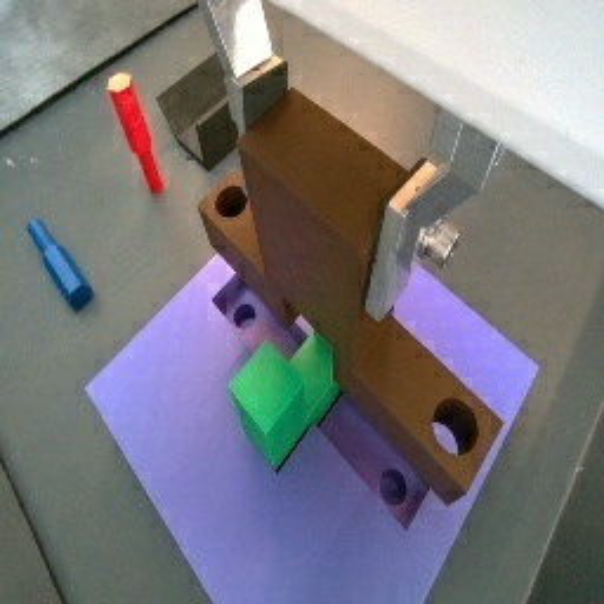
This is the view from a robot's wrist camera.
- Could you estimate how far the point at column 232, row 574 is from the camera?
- It's roughly 21.1 cm from the lens.
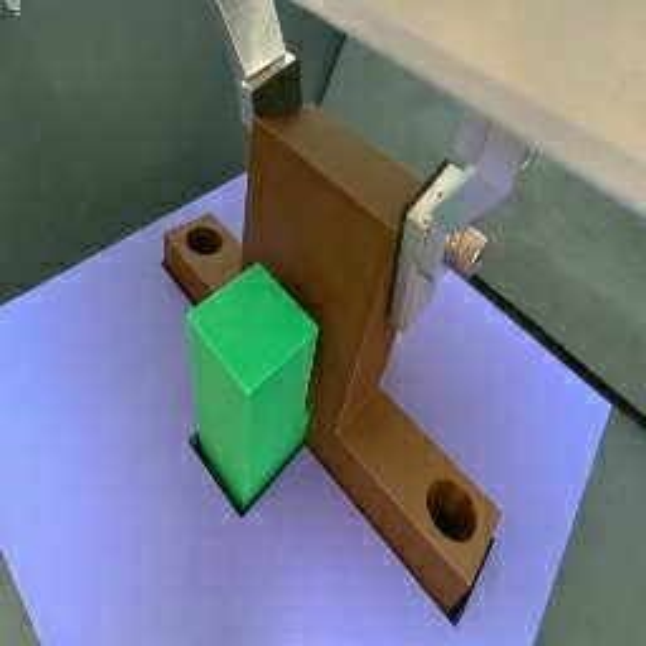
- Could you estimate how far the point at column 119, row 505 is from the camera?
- It's roughly 13.9 cm from the lens.
